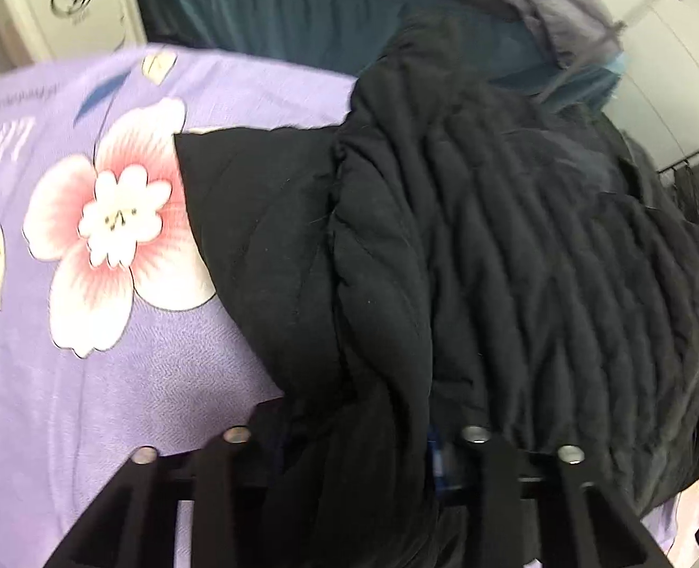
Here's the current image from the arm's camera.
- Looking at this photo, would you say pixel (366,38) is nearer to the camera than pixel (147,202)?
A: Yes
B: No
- B
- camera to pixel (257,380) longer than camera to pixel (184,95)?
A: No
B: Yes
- A
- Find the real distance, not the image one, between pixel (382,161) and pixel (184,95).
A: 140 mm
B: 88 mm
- A
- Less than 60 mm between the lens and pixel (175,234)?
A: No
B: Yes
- A
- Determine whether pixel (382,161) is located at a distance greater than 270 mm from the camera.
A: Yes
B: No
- B
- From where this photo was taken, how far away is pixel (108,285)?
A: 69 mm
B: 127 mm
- B
